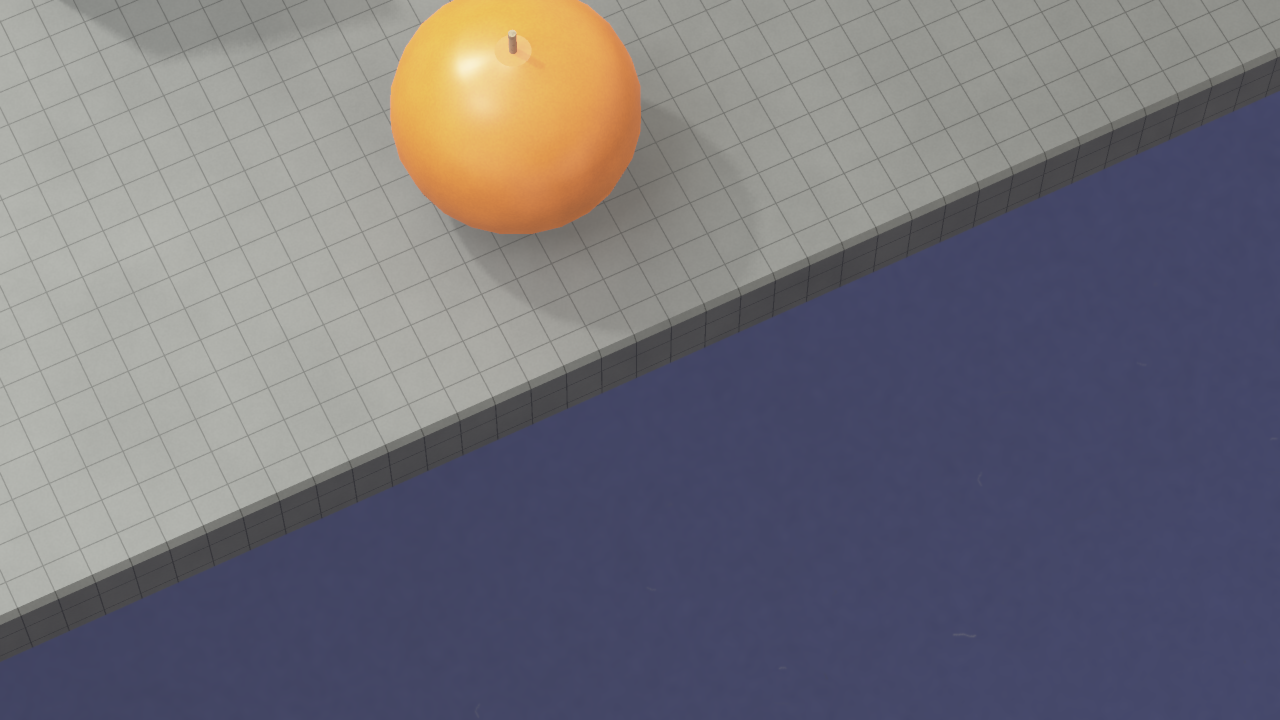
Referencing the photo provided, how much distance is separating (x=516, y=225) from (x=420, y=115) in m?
0.046

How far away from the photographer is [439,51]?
1165 millimetres

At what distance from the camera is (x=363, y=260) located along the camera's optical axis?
47.58 inches

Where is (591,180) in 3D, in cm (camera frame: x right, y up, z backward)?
(-1.5, 5.5, -117.1)

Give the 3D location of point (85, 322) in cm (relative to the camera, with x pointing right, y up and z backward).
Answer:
(-17.3, 1.2, -119.9)

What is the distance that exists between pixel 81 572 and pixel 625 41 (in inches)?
9.75

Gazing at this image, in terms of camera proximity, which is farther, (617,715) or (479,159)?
(617,715)

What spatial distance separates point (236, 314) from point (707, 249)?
0.149 metres

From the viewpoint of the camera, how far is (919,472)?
2.017m

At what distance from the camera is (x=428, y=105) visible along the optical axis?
45.77 inches

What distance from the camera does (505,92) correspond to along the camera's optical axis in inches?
45.45

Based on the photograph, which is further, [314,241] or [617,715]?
[617,715]

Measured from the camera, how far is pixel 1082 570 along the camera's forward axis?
1.994 m

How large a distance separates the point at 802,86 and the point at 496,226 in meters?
0.121

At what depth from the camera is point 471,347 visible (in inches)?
47.06

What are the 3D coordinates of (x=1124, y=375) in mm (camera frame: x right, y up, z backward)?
(257, -8, -2042)

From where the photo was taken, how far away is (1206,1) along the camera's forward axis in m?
1.251

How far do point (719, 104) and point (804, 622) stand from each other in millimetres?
780

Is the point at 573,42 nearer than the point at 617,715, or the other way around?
the point at 573,42

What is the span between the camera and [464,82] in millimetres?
1157

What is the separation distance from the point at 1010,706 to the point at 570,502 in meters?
0.252
